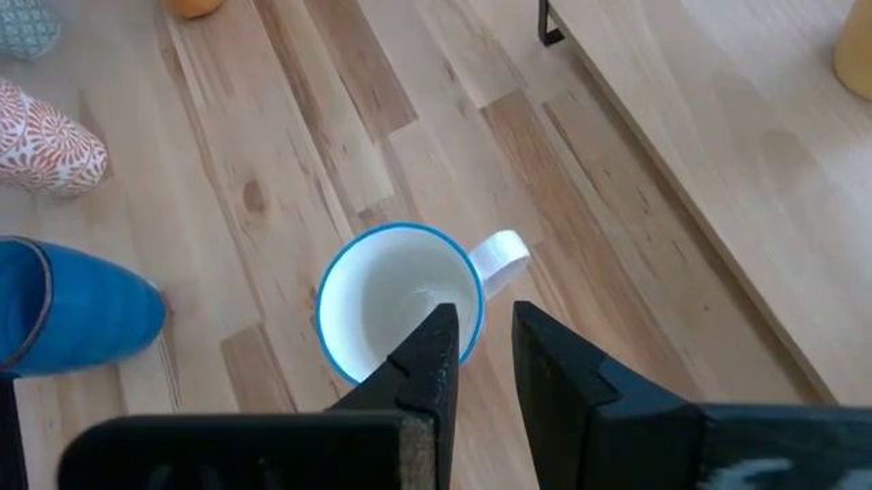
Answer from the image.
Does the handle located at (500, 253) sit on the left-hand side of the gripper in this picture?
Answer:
no
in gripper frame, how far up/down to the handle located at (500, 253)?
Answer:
down: 27 mm
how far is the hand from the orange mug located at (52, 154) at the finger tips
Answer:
420 mm
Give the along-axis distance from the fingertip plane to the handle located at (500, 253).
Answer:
114 mm
